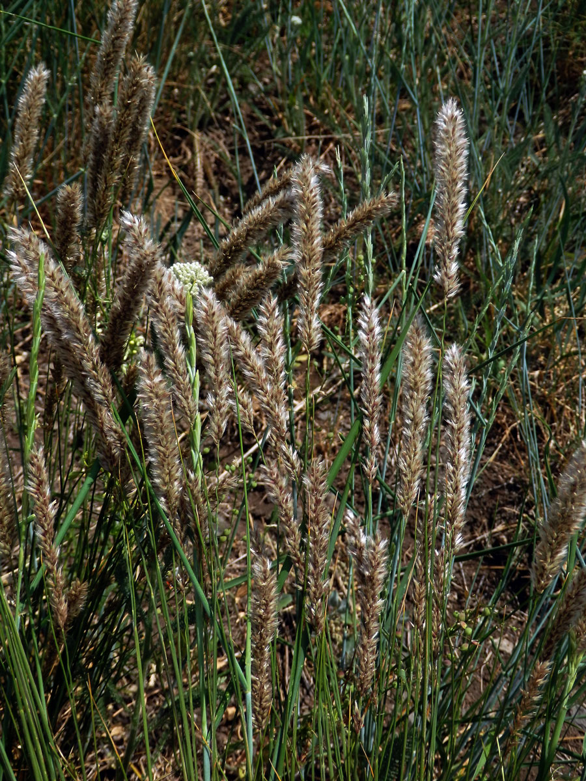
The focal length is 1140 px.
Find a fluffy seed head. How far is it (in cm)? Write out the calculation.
Location: (414, 411)
Edge pixels: (407, 514), (418, 317)
Apparent span = √((418 - 407)² + (514 - 317)²) = 197 px
Actual span ≈ 9.9 cm
Distance = focal length · actual span / apparent span = 1140 · 9.9 / 197 = 57.3 cm
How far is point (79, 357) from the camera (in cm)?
54.4
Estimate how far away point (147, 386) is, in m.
0.54
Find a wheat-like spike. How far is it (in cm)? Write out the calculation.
Location: (70, 339)
Edge pixels: (21, 231), (117, 465)
Apparent span = √((117 - 21)² + (465 - 231)²) = 253 px
Actual span ≈ 12.1 cm
Distance = focal length · actual span / apparent span = 1140 · 12.1 / 253 = 54.5 cm
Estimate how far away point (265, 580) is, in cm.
55.3
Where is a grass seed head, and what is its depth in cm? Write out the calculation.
Location: (449, 194)
Edge pixels: (448, 297), (450, 98)
Apparent span = √((450 - 448)² + (297 - 98)²) = 199 px
Actual span ≈ 10.3 cm
Distance = focal length · actual span / apparent span = 1140 · 10.3 / 199 = 59.0 cm
